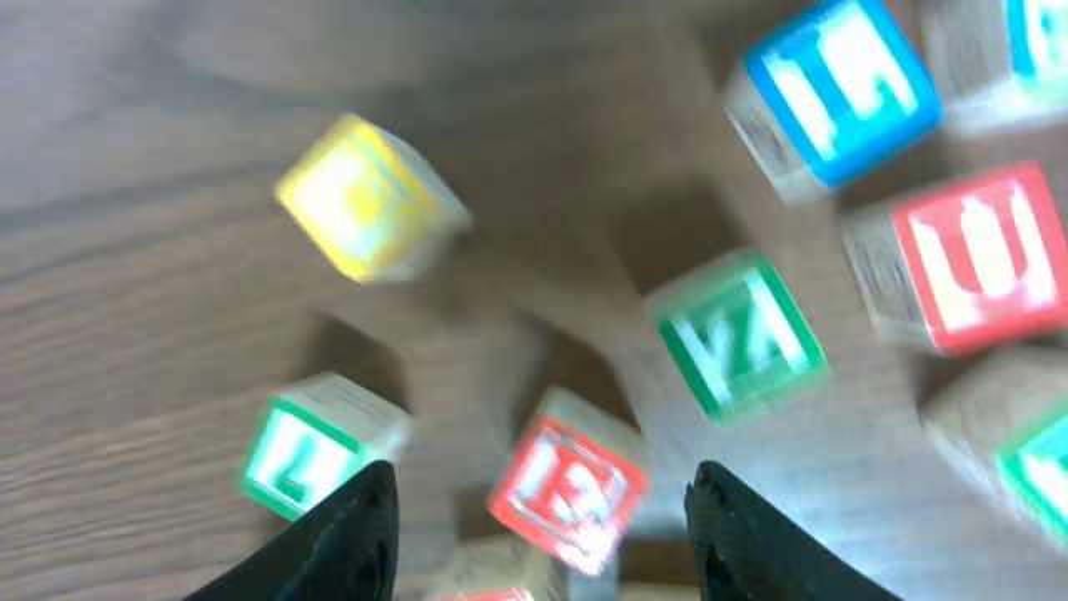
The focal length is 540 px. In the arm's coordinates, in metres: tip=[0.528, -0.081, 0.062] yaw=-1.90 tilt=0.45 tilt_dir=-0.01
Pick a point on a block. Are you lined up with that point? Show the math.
Block: at (336, 428)
Where the gripper would land: (555, 436)
Error right in the image ≈ -0.058 m
Error up in the image ≈ -0.001 m
Image right, in the arm's axes = (cos(yaw), sin(yaw)) = (cos(-1.90), sin(-1.90)) = (-0.323, -0.946)
Image up, in the arm's axes = (-sin(yaw), cos(yaw)) = (0.946, -0.323)
Move = error right × image right + error up × image up = -0.058 × (-0.323, -0.946) + (-0.001) × (0.946, -0.323) = (0.018, 0.055) m
New position = tip + move = (0.528, -0.081) + (0.018, 0.055) = (0.546, -0.026) m
Distance to move = √(0.018² + 0.055²) = 0.058 m
Lined up (within 0.02 m)? 0.058 ≥ 0.02, so no
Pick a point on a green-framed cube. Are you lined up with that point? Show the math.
Green-framed cube: at (736, 333)
Where the gripper would land: (555, 436)
Error right in the image ≈ 0.041 m
Error up in the image ≈ 0.027 m
Image right, in the arm's axes = (cos(yaw), sin(yaw)) = (cos(-1.90), sin(-1.90)) = (-0.323, -0.946)
Image up, in the arm's axes = (-sin(yaw), cos(yaw)) = (0.946, -0.323)
Move = error right × image right + error up × image up = 0.041 × (-0.323, -0.946) + 0.027 × (0.946, -0.323) = (0.012, -0.048) m
New position = tip + move = (0.528, -0.081) + (0.012, -0.048) = (0.540, -0.129) m
Distance to move = √(0.012² + (-0.048)²) = 0.049 m
Lined up (within 0.02 m)? 0.049 ≥ 0.02, so no
